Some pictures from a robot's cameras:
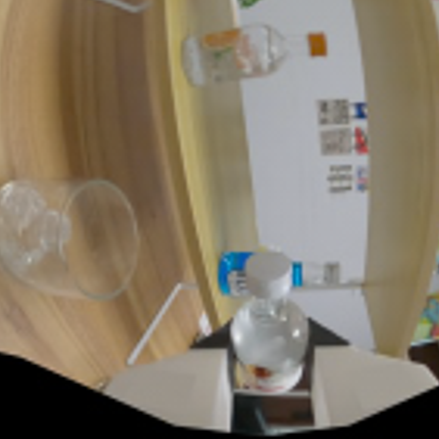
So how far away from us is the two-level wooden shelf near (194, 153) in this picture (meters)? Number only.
0.187
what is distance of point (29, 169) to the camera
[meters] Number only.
0.204
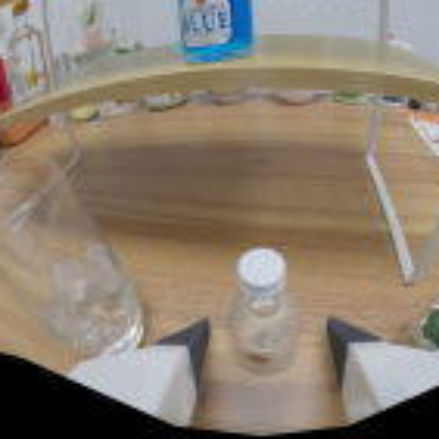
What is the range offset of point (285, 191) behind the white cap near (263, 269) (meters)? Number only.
0.190
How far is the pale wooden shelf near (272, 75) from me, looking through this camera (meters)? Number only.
0.103
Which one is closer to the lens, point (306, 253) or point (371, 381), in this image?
point (371, 381)
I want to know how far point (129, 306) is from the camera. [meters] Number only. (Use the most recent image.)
0.161
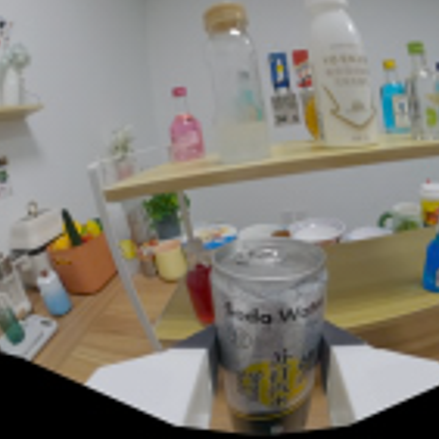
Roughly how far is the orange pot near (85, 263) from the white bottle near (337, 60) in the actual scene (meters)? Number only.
0.726
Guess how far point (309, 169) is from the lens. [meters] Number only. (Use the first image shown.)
1.916
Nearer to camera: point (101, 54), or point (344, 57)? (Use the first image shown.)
point (101, 54)
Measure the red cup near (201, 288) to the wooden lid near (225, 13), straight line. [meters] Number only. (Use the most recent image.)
0.258
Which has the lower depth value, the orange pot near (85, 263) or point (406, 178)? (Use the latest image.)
orange pot near (85, 263)
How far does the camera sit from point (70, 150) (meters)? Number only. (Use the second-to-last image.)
0.476
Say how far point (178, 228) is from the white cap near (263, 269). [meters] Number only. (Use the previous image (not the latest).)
0.179
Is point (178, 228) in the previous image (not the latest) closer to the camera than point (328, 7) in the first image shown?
Yes.
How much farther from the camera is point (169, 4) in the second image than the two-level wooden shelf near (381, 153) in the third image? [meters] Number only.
1.307
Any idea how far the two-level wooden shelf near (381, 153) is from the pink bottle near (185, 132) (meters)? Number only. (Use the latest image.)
0.232
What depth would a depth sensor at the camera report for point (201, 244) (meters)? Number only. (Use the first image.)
0.194
